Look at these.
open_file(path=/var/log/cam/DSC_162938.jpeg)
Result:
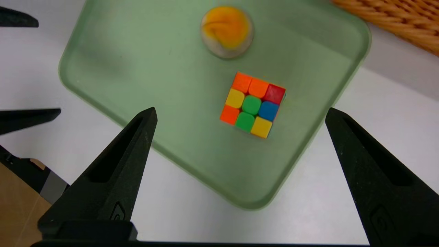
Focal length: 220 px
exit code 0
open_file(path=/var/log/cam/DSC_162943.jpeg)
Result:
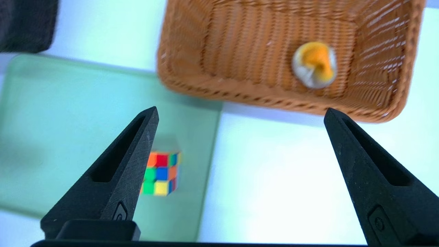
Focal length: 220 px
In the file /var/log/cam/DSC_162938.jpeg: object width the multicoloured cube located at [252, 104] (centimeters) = 5.5
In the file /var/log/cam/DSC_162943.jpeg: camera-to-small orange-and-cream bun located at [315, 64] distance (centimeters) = 31.7
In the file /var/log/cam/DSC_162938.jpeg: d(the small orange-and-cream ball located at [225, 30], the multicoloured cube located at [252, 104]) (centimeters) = 9.3
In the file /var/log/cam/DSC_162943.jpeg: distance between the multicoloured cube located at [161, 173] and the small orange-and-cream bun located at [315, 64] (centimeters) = 26.2
